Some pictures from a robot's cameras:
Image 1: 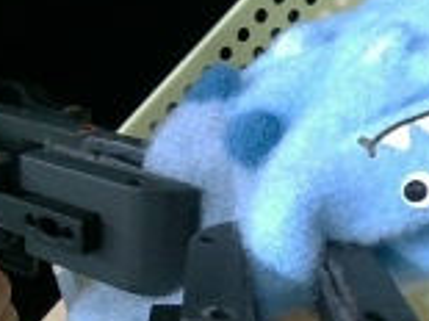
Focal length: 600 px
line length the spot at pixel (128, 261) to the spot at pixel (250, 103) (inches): 1.5
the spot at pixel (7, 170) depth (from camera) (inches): 5.0
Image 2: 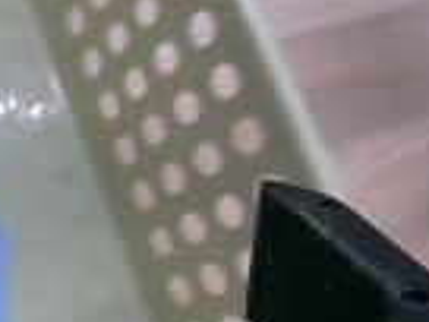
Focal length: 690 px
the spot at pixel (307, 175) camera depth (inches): 6.6
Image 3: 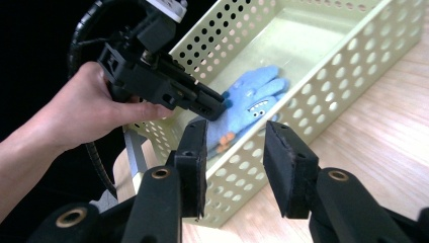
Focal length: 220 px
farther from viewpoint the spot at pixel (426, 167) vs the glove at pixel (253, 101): glove at pixel (253, 101)
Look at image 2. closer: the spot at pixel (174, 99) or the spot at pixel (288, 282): spot at pixel (288, 282)
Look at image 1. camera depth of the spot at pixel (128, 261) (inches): 4.7
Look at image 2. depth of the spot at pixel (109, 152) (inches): 8.6
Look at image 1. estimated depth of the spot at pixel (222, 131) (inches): 4.3
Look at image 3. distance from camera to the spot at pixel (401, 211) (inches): 6.0
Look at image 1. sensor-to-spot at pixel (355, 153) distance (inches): 3.7
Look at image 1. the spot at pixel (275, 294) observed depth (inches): 3.5
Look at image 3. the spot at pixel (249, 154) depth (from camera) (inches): 6.9
